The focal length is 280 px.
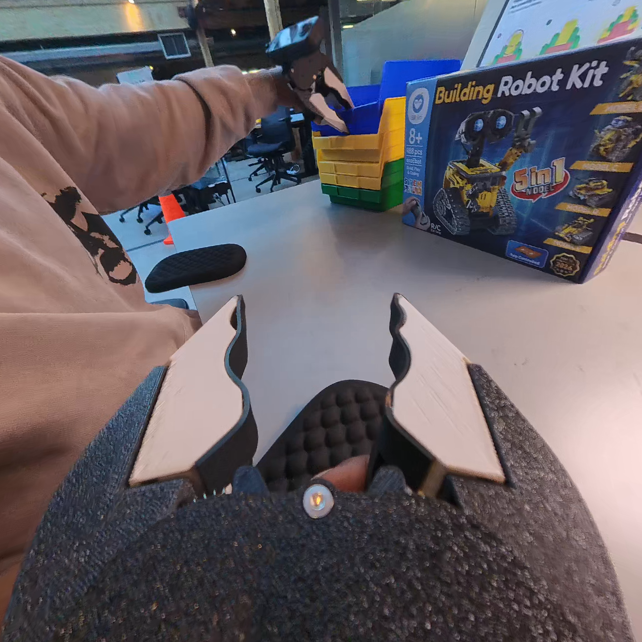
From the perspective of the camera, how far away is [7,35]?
468.1 centimetres

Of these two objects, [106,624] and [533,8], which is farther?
[533,8]

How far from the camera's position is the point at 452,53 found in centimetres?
371.9

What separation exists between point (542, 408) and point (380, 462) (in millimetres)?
146

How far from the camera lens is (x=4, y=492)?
16.1cm

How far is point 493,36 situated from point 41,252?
2.375 ft

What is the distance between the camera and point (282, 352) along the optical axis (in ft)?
1.05

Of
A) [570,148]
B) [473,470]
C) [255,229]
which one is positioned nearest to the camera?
[473,470]

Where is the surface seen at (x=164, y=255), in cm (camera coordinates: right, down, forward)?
(-145.6, -60.7, 255.4)

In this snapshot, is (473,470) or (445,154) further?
(445,154)

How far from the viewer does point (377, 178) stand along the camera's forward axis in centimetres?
58.1

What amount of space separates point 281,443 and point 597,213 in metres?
0.40

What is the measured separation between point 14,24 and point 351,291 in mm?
8371

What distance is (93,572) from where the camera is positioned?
0.149ft

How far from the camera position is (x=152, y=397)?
0.253 ft

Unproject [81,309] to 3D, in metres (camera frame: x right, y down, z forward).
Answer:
(-0.202, -0.009, 0.231)

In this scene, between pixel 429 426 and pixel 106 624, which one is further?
pixel 429 426

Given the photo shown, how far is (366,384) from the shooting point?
0.809 feet

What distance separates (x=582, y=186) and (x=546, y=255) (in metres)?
0.08

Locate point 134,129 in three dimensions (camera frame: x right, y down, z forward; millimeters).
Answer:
(-274, -281, 404)

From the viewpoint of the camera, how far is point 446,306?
0.34 metres

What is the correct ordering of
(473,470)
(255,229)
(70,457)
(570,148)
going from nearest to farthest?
(473,470)
(70,457)
(570,148)
(255,229)

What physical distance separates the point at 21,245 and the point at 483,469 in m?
0.32
